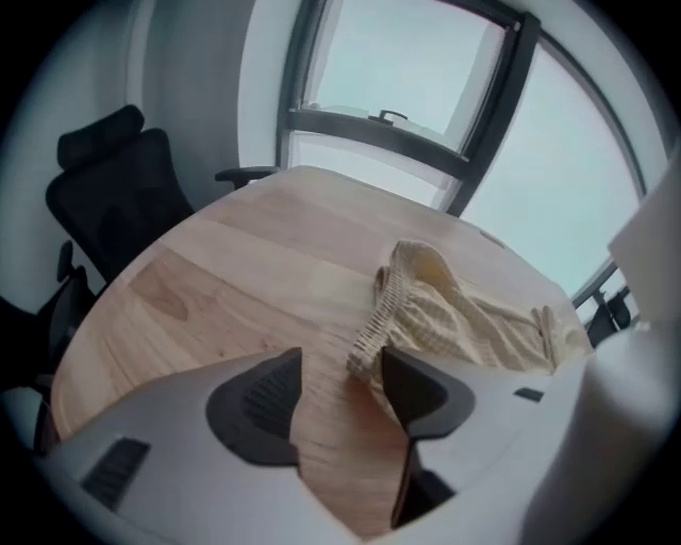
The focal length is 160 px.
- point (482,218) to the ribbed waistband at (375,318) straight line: 0.990m.
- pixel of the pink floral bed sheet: Not visible.
